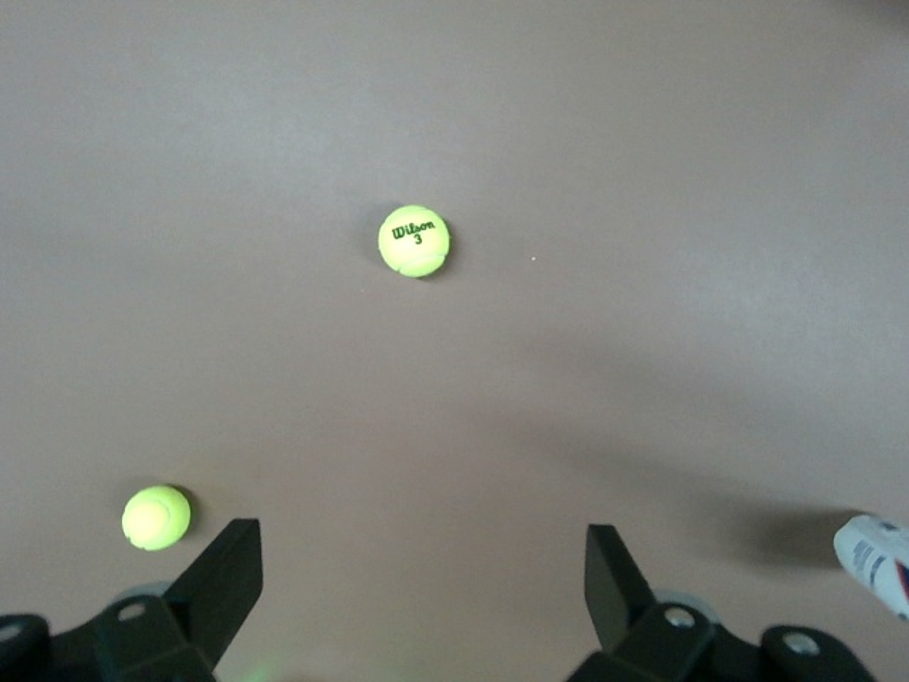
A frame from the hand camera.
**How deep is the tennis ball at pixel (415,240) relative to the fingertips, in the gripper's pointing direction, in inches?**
Close to 14.4 in.

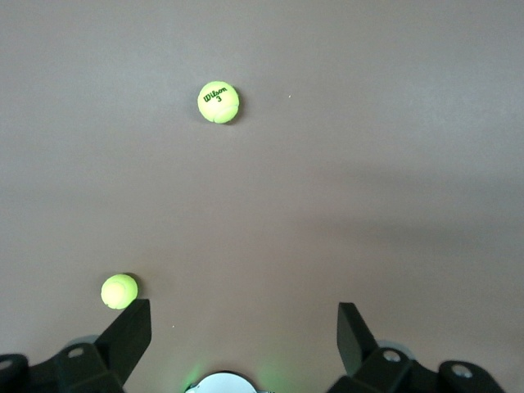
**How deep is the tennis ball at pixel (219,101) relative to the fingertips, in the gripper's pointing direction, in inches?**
Close to 14.4 in.

